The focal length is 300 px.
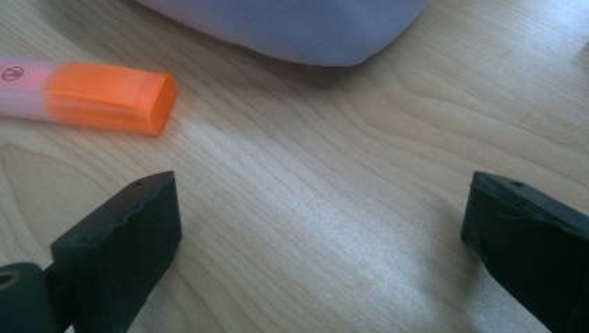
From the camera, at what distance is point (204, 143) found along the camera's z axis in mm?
113

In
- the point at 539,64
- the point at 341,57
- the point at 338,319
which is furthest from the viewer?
the point at 539,64

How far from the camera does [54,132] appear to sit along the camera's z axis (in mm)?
116

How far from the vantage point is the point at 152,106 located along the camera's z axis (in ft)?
0.351

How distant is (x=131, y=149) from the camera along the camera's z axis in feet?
0.369

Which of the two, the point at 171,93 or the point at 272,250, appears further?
the point at 171,93

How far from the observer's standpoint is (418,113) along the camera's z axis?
0.391 ft

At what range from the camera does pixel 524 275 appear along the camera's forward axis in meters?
0.067

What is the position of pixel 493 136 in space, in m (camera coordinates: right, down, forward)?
(0.076, -0.011, 0.114)

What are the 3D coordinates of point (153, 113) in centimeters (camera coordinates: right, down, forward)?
(-5.0, -1.9, 10.8)

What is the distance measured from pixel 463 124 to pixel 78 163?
14.5 cm

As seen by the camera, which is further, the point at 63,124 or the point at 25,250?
the point at 63,124

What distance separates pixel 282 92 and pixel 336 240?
2.51 inches

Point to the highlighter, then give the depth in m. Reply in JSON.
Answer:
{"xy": [104, 95], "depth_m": 0.106}

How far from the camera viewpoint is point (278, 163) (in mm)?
109

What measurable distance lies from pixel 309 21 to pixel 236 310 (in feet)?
0.300

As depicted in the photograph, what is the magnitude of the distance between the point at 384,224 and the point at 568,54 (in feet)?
0.392

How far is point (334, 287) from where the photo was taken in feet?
0.296
